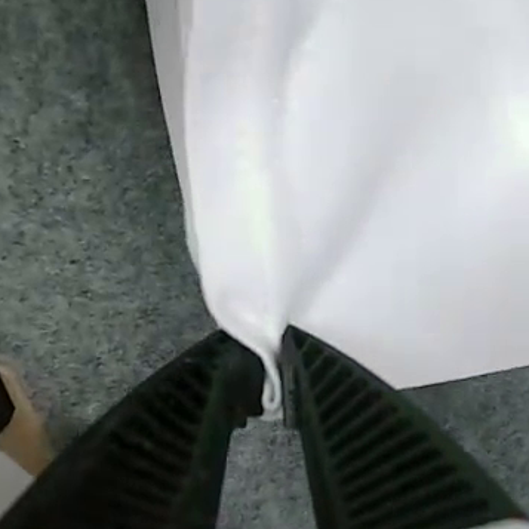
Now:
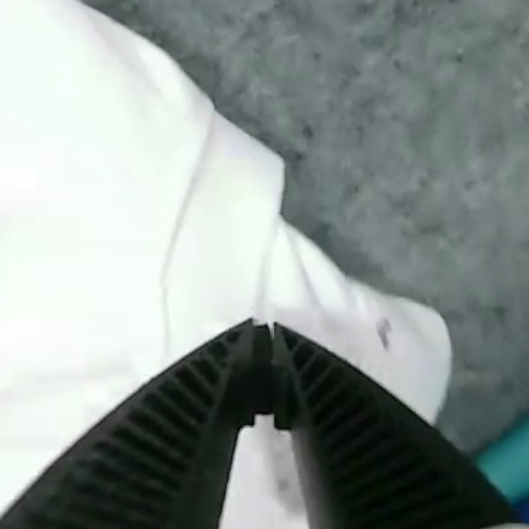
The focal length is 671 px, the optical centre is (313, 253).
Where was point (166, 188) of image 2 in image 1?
out of view
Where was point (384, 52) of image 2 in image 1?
out of view
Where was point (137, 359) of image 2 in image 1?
out of view
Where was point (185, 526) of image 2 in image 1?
on the gripper
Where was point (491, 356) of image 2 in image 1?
out of view
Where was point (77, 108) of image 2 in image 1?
out of view
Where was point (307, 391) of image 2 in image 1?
on the gripper
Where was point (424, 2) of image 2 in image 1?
out of view
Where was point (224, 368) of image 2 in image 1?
on the gripper
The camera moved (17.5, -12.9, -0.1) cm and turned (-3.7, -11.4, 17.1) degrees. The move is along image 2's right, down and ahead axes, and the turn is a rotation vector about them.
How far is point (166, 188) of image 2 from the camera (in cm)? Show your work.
In image 1: out of view, so can't triangulate
Depth by eye ~ 13.1 cm
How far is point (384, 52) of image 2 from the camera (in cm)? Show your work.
In image 1: out of view, so can't triangulate
Depth by eye ~ 12.9 cm
